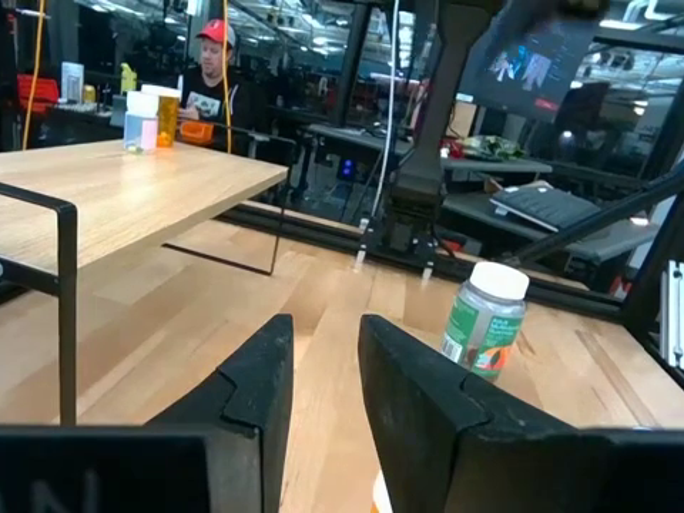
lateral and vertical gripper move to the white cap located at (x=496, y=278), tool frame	Right 20.0 centimeters; down 11.7 centimeters.
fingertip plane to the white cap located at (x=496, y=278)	32.6 centimeters.
